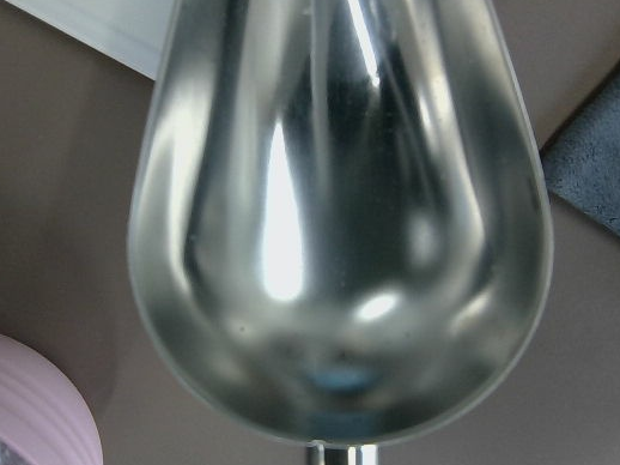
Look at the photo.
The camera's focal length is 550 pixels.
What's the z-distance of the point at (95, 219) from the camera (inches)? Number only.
12.5
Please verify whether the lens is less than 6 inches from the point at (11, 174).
no
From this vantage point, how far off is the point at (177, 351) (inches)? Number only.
7.4
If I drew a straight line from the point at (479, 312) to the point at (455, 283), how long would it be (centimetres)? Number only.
1.4
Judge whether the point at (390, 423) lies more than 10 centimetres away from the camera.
yes
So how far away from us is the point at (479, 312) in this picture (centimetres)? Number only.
20.7
